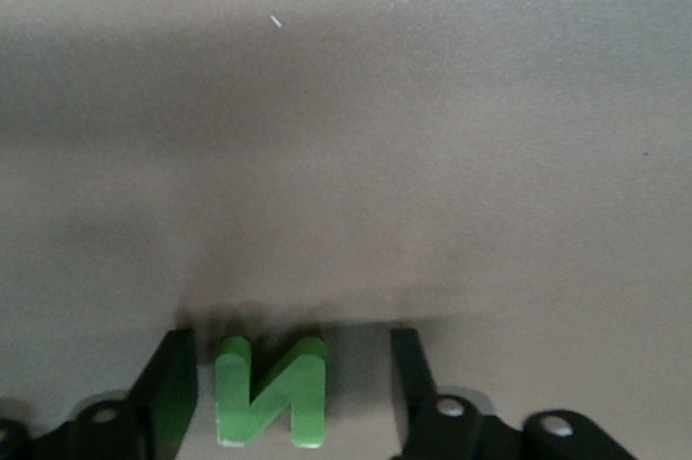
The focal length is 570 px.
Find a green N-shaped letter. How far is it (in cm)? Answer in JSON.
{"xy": [294, 385], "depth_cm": 14.7}
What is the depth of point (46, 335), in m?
0.153
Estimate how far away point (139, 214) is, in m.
0.145
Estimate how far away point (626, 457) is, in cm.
9.6
